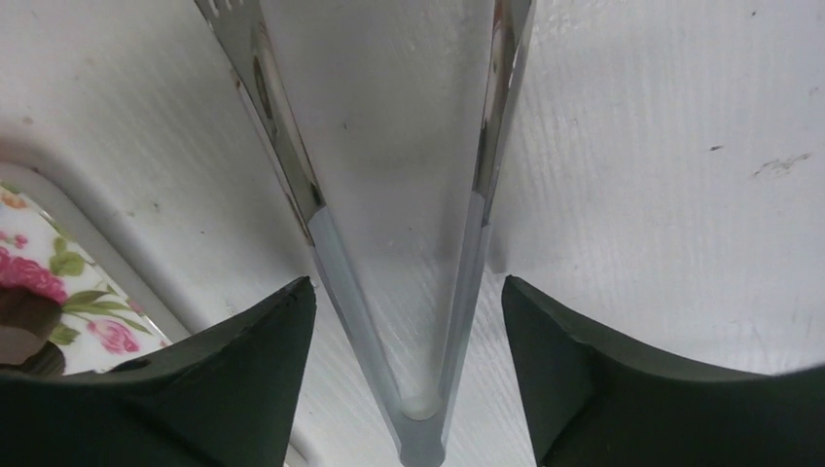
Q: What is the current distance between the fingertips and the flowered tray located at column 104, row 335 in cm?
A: 12.3 cm
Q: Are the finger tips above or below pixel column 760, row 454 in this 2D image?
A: above
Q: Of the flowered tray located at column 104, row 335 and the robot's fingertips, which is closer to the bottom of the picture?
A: the flowered tray located at column 104, row 335
